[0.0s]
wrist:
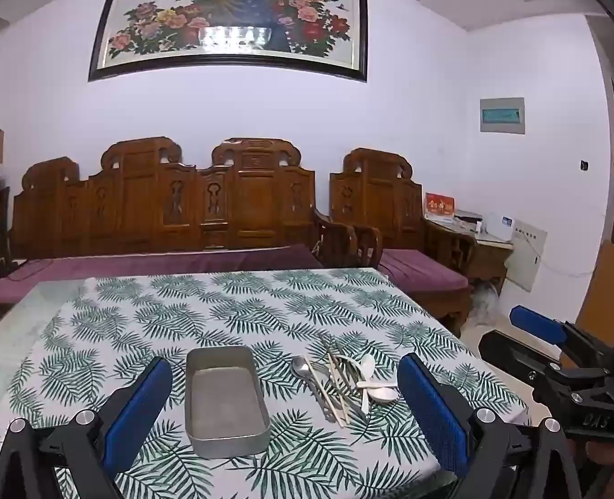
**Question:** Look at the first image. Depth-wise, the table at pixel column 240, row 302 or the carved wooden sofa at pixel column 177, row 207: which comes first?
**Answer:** The table.

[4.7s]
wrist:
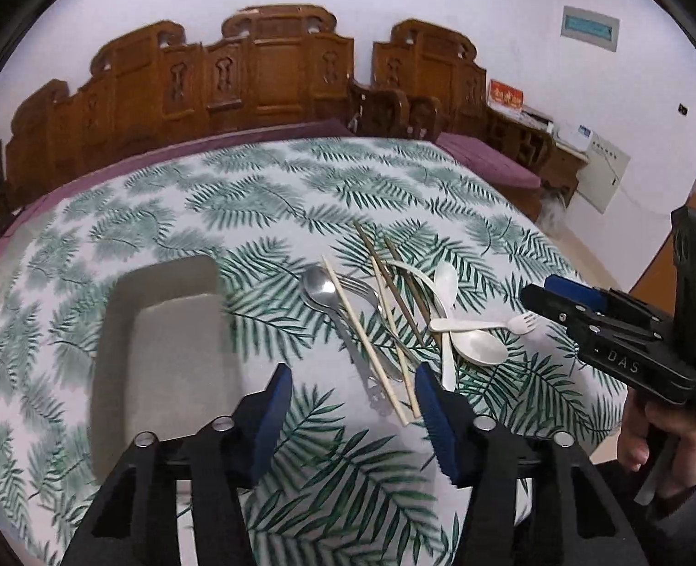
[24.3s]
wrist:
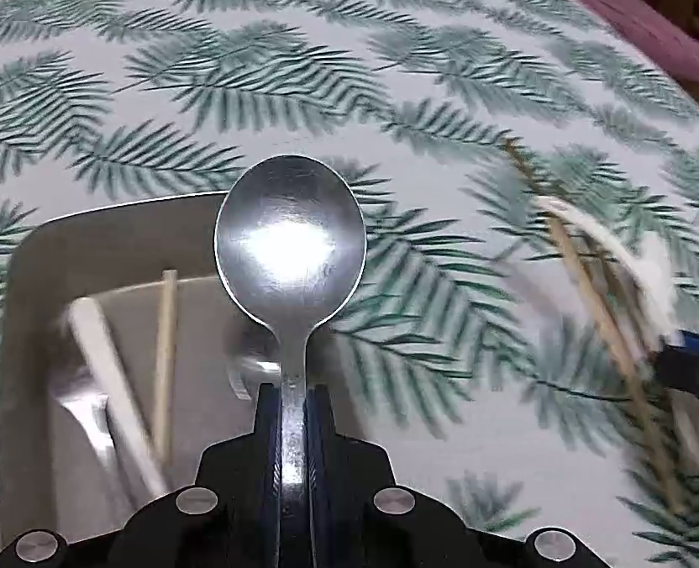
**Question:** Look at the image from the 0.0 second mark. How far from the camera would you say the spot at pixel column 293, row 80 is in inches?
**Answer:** Approx. 60.0 inches.

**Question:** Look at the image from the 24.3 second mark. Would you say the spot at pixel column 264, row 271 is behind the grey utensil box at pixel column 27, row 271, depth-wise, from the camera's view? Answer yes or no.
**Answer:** No.

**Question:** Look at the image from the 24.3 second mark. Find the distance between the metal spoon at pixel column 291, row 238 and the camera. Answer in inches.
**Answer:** Approx. 5.7 inches.

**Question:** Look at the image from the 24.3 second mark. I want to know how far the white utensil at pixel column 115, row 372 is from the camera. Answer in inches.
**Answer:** Approx. 7.9 inches.

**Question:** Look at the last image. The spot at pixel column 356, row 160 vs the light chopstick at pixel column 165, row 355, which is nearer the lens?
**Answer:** The light chopstick at pixel column 165, row 355.

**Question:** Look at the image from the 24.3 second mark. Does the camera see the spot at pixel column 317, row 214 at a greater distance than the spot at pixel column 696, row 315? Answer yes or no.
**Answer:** No.

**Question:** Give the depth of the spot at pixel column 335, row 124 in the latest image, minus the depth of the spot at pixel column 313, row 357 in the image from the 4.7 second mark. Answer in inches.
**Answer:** 4.1 inches.

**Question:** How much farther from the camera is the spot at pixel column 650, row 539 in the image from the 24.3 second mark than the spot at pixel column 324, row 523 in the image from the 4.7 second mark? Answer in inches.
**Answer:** 2.2 inches.

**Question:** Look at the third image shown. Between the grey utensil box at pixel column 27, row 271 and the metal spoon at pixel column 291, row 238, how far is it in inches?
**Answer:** Approx. 4.8 inches.

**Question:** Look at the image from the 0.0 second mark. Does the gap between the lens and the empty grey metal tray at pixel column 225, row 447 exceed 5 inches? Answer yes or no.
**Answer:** Yes.

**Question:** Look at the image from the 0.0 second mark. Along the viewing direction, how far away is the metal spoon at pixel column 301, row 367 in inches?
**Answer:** Approx. 19.9 inches.

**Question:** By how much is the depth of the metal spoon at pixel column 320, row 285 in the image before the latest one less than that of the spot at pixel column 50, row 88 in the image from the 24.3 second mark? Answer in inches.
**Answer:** 2.2 inches.

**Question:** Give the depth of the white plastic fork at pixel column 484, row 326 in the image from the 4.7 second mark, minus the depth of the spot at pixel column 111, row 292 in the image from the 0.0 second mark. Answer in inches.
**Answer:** -17.7 inches.

